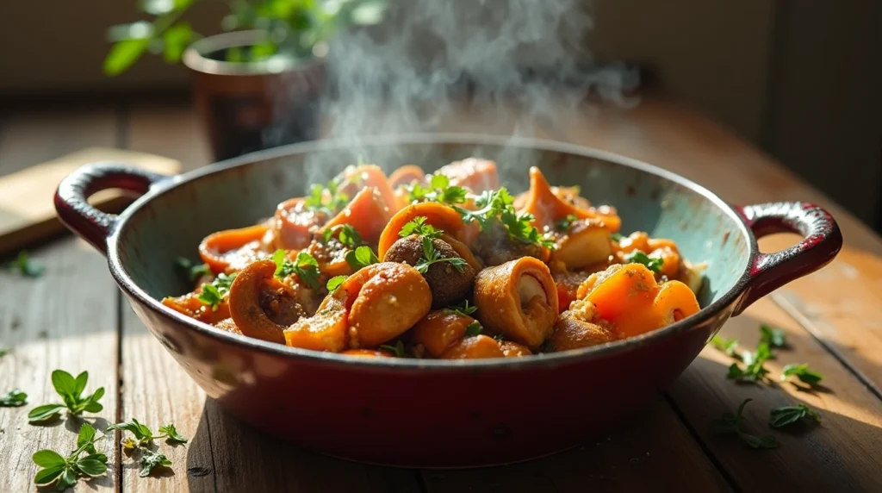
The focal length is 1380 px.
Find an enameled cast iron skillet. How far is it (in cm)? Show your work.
Pixel: (436, 389)
Endpoints: (129, 299), (833, 257)
Apparent span = √((833 - 129)² + (299 - 257)²) = 705 px
Actual span ≈ 29.2 cm
Depth = focal length × actual span / apparent span = 1380 × 29.2 / 705 = 57.2 cm
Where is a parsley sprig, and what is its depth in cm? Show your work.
Pixel: (505, 217)
Endpoints: (455, 207), (554, 243)
Apparent span = √((554 - 455)² + (243 - 207)²) = 105 px
Actual span ≈ 4.8 cm
Depth = focal length × actual span / apparent span = 1380 × 4.8 / 105 = 63.1 cm
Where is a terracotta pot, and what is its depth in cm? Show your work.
Pixel: (252, 96)
Endpoints: (183, 63), (318, 119)
Apparent span = √((318 - 183)² + (119 - 63)²) = 146 px
Actual span ≈ 10.6 cm
Depth = focal length × actual span / apparent span = 1380 × 10.6 / 146 = 100.2 cm
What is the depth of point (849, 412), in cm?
64.5
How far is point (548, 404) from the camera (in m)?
0.541
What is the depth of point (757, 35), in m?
1.321
